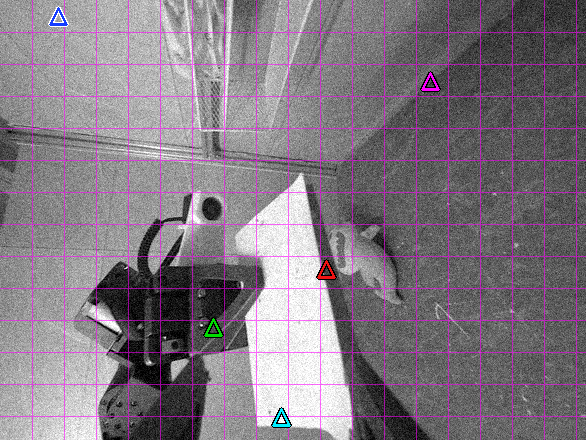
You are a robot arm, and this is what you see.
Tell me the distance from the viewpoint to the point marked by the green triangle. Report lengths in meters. about 0.184 m
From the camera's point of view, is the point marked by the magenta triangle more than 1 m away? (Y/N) N
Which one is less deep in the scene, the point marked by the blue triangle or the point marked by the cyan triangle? the point marked by the cyan triangle
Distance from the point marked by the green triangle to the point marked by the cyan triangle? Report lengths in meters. about 0.073 m
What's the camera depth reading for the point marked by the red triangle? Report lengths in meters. about 0.133 m
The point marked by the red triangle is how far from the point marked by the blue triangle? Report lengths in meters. about 0.544 m
